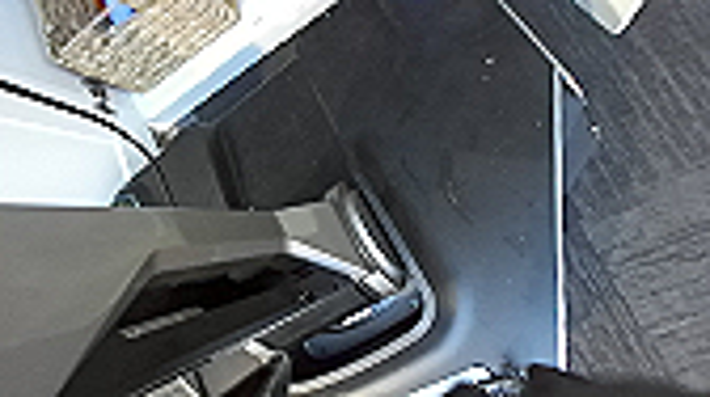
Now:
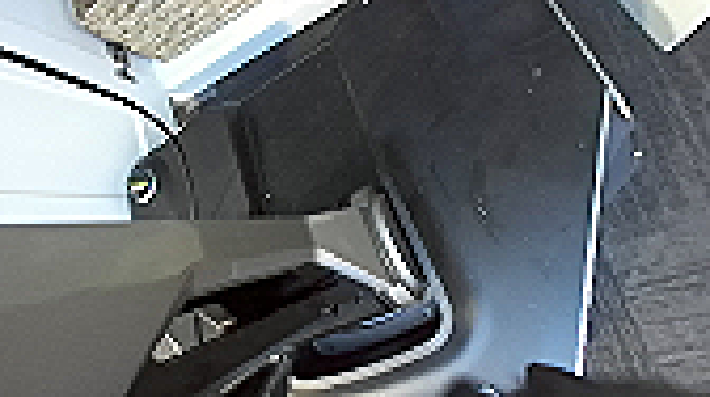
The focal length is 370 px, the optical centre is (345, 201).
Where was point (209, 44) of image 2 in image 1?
[183, 73]
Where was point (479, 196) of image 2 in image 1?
[449, 182]
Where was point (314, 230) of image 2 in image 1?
[285, 222]
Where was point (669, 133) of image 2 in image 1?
[631, 111]
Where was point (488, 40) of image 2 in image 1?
[441, 36]
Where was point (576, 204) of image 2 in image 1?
[540, 179]
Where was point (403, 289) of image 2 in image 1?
[382, 276]
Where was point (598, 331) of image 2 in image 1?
[589, 311]
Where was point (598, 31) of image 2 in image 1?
[552, 25]
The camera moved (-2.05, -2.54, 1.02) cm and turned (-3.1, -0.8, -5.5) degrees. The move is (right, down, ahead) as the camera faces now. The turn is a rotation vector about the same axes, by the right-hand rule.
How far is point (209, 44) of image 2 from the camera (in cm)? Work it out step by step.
Match in image 1: (183, 73)
Lens distortion: small
With the camera's turn undone = (183, 73) rotated by (3.1, 0.8, 5.5) degrees = (200, 36)
Disparity in x = 200 − 209 = -9 px, too small to triangulate
Estimated depth ≈ 80.1 cm
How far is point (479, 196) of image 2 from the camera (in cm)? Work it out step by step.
Match in image 1: (449, 182)
Lens distortion: small
With the camera's turn undone = (449, 182) rotated by (3.1, 0.8, 5.5) degrees = (457, 172)
Disparity in y = 172 − 196 = -24 px
Pixels from centre = 172 − 201 = -29 px
Depth = (focal length × move down − pixels from centre × move ahead) / disparity = (370 × (-2.54) − (-29) × 1.02) / (-24) = (-939.8 − (-29.58)) / (-24) = -910.22 / (-24) = 37.9 cm
